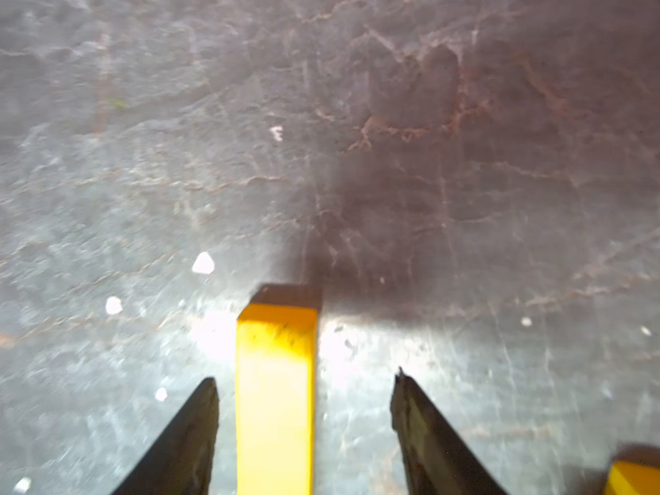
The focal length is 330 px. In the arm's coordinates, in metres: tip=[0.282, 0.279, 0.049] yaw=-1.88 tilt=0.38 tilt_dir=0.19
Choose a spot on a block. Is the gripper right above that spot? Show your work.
Block: pixel (276, 408)
Where the gripper would land: (319, 350)
Error right in the picture: about -0.016 m
Error up in the picture: about -0.022 m
Picture right, in the arm's axes = (cos(yaw), sin(yaw)) = (cos(-1.88), sin(-1.88)) = (-0.304, -0.953)
Picture up, in the arm's axes = (-sin(yaw), cos(yaw)) = (0.953, -0.304)
Move = error right * picture right + error up * picture up = -0.016 * (-0.304, -0.953) + (-0.022) * (0.953, -0.304) = (-0.016, 0.022) m
Target = tip + move = (0.282, 0.279) + (-0.016, 0.022) = (0.266, 0.301) m
Distance to move = sqrt((-0.016)^2 + 0.022^2) = 0.027 m
Lined up (within 0.02 m)? 0.027 >= 0.02, so no
